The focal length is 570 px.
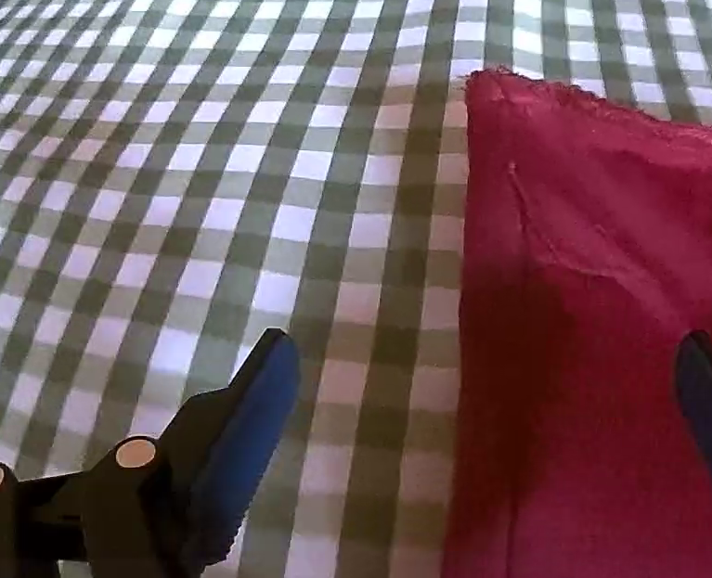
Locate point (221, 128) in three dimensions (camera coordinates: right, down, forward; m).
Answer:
(-0.060, -0.066, 0.235)

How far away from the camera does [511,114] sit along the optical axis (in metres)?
0.168

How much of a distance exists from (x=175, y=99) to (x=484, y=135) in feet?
0.505

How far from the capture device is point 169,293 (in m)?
0.194

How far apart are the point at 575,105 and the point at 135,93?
204 mm

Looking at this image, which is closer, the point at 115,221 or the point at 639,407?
the point at 639,407

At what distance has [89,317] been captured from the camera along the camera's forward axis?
0.192 m

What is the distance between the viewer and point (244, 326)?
0.603ft

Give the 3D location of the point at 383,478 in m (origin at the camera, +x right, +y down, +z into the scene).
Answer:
(0.006, 0.052, 0.153)

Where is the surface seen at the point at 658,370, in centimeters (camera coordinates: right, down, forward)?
(7.8, 2.4, 13.6)

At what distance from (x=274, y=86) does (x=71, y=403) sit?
159 mm

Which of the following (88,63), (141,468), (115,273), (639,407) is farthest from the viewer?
(88,63)

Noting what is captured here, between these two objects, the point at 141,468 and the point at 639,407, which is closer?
the point at 141,468

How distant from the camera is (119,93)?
257mm

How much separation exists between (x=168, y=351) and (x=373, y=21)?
187mm

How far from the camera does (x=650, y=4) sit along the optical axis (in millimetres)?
251

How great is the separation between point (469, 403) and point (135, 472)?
0.090 meters

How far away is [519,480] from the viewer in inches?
5.04

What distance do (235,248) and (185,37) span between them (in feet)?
0.484

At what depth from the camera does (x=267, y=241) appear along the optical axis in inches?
7.91

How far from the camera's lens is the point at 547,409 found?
13.5 cm

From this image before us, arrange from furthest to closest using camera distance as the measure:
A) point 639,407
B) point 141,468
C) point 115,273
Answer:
point 115,273, point 639,407, point 141,468

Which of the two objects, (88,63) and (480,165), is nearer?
(480,165)
